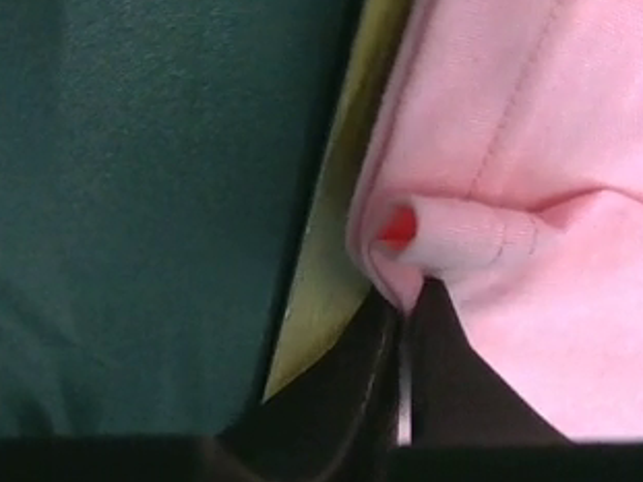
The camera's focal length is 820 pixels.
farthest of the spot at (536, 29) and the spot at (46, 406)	The spot at (46, 406).
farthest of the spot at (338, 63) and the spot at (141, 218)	The spot at (141, 218).
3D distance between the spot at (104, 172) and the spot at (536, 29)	7 centimeters.
